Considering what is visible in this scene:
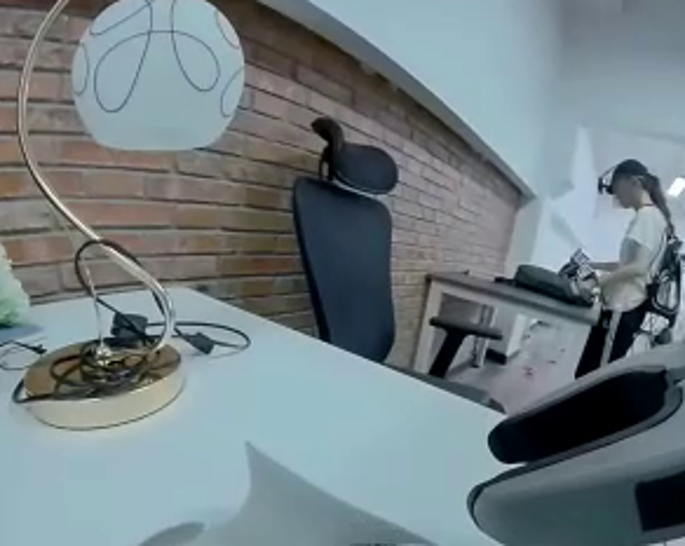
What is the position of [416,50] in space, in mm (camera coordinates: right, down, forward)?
(221, -732, 1115)

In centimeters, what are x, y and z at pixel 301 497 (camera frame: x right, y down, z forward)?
(-2.9, 14.1, 19.4)

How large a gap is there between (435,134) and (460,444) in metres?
1.504

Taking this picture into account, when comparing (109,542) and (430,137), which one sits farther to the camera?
(430,137)

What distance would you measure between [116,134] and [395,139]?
121.4 cm

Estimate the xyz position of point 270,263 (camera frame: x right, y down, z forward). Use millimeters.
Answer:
(-199, -29, 1010)

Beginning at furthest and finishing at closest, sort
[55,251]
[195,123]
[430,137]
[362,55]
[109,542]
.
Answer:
[430,137] > [362,55] > [55,251] > [195,123] > [109,542]

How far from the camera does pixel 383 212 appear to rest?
1165mm

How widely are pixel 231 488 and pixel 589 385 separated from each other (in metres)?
0.220

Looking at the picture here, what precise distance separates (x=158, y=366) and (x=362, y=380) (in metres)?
0.215

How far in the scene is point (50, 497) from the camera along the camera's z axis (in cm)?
15.7

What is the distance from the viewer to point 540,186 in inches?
102.75

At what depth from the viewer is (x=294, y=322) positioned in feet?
3.637

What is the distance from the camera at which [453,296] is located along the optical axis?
1826mm

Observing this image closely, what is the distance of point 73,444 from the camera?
0.213 m

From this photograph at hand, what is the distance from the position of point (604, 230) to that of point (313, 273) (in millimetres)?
4072

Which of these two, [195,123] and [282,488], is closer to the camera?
[282,488]

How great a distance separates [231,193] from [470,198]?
4.854 ft

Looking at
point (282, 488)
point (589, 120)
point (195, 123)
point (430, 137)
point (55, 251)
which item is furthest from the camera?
point (589, 120)

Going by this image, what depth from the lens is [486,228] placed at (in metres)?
2.253

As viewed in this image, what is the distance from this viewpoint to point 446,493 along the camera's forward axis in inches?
8.17

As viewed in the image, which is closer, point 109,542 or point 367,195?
point 109,542

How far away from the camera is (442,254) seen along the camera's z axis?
1.833 meters
